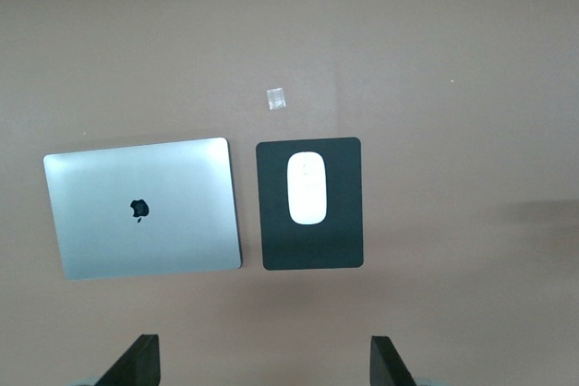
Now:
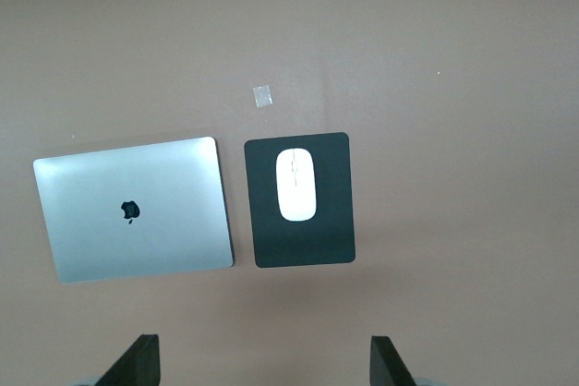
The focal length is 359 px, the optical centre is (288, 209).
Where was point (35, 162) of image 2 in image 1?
[45, 157]
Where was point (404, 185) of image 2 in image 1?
[414, 191]
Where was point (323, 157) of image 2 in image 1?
[335, 161]
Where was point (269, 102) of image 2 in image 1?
[282, 105]
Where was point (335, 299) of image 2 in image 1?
[342, 304]
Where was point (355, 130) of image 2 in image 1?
[367, 135]
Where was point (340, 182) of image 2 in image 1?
[350, 186]
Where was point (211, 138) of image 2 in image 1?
[223, 139]
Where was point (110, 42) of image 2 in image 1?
[125, 40]
